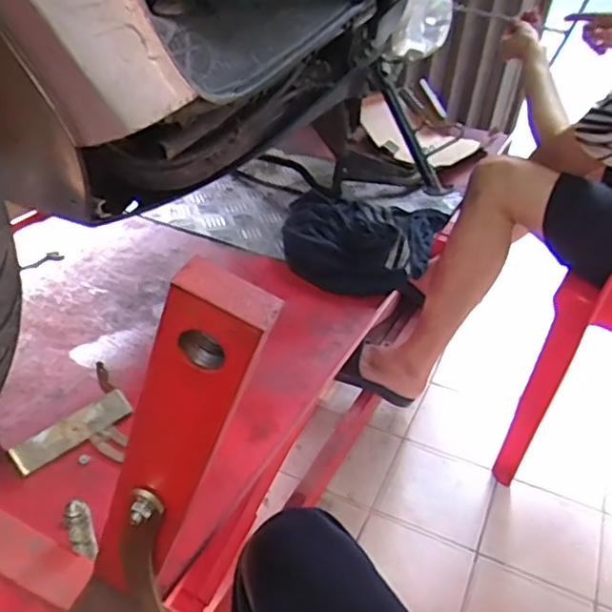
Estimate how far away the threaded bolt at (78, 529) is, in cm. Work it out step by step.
Endpoints: (75, 498), (87, 558)
True size ≈ 4.6 cm
Size in pixels = √((87 − 75)² + (558 − 498)²) = 61 px
Focal length ≈ 630 px
Distance = focal length × true size ÷ size in pixels = 630 × 4.6 ÷ 61 = 47.5 cm
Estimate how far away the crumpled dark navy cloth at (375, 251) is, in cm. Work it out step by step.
Endpoints: (281, 232), (431, 253)
True size ≈ 23.6 cm
Size in pixels = √((431 − 281)² + (253 − 232)²) = 151 px
Distance = focal length × true size ÷ size in pixels = 630 × 23.6 ÷ 151 = 98.5 cm
